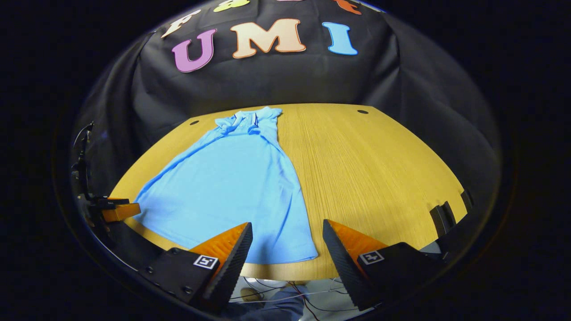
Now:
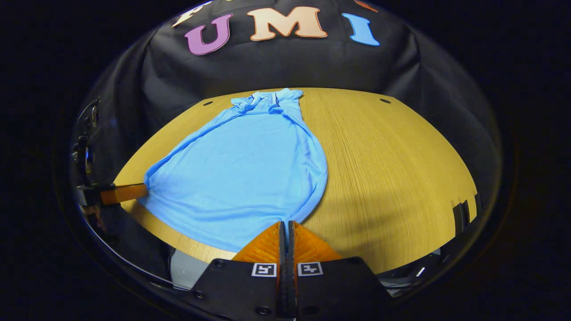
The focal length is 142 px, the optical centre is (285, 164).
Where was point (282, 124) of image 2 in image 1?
[259, 144]
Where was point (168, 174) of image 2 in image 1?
[159, 193]
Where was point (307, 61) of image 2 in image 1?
[286, 77]
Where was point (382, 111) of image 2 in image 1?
[357, 123]
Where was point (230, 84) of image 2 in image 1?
[215, 102]
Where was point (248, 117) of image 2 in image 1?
[230, 139]
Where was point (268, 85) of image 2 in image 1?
[251, 103]
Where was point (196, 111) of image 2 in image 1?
[183, 130]
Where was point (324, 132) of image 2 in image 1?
[296, 150]
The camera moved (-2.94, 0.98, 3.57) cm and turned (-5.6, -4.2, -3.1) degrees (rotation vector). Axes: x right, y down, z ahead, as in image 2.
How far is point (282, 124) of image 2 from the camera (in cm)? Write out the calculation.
Same point in image 1: (259, 144)
Lens distortion: too large to triangulate
Estimated depth ≈ 30.9 cm
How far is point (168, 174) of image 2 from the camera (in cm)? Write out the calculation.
Same point in image 1: (159, 193)
Lens distortion: too large to triangulate
Estimated depth ≈ 21.5 cm
